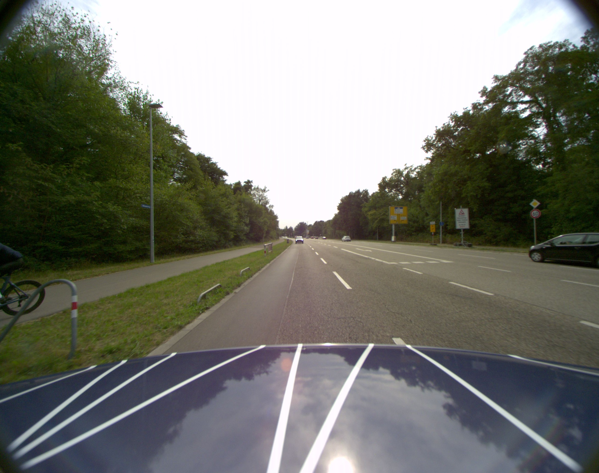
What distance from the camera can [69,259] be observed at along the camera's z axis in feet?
33.3

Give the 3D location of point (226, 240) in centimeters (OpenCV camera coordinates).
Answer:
(-906, 22, 2576)

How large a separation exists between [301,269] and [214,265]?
16.6 ft

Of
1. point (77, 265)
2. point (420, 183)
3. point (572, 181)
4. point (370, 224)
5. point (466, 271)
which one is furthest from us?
point (370, 224)

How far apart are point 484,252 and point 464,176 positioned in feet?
37.0

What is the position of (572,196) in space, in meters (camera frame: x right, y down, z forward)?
(19.67, -3.03, 15.21)

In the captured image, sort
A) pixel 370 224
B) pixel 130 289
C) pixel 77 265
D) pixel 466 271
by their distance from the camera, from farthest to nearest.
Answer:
1. pixel 370 224
2. pixel 77 265
3. pixel 466 271
4. pixel 130 289

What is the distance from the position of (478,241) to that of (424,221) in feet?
47.5

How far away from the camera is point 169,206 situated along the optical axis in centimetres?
1505

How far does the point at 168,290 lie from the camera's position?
22.2 feet

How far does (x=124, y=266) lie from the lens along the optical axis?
1094 cm

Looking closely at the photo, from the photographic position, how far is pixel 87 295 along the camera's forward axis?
20.0 ft

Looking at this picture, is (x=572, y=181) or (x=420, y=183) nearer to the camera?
(x=572, y=181)

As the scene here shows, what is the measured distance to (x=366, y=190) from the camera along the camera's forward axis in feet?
260

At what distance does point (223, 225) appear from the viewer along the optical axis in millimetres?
26450

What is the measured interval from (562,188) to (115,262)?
3391 cm

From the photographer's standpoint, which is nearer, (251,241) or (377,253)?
(377,253)

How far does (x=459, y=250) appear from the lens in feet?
63.7

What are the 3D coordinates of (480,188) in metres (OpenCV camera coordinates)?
(22.84, -6.42, 26.74)

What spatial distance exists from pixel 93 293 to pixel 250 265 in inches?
271

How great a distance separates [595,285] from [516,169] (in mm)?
24113

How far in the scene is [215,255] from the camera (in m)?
18.2

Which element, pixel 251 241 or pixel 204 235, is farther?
pixel 251 241
